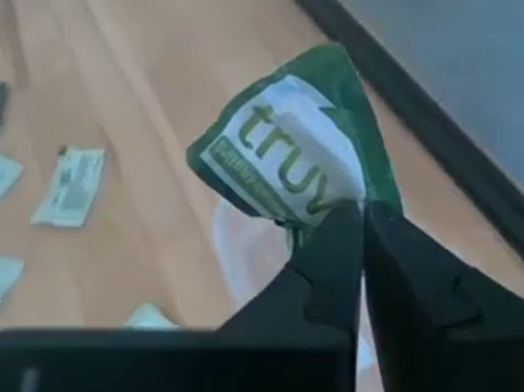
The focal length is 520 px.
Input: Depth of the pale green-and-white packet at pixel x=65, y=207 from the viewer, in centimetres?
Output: The depth is 33.3 cm.
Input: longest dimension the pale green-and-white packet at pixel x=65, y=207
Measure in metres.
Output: I make the pale green-and-white packet at pixel x=65, y=207 about 0.058 m.
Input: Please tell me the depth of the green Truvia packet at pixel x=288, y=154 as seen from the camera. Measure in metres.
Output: 0.100 m, roughly.
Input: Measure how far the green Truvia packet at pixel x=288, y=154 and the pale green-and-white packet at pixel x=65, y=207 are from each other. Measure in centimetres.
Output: Estimated: 28.1 cm.
